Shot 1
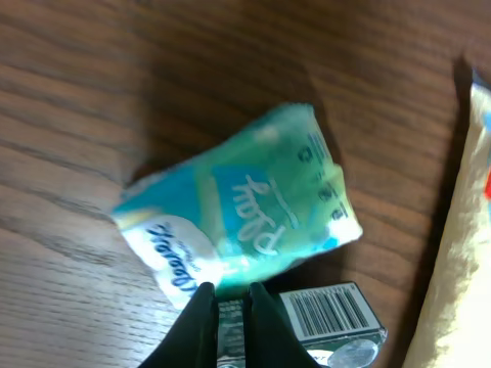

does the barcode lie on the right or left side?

right

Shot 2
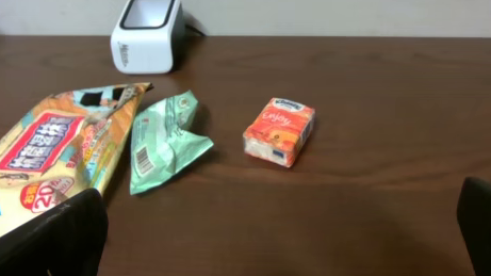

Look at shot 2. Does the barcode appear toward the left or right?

left

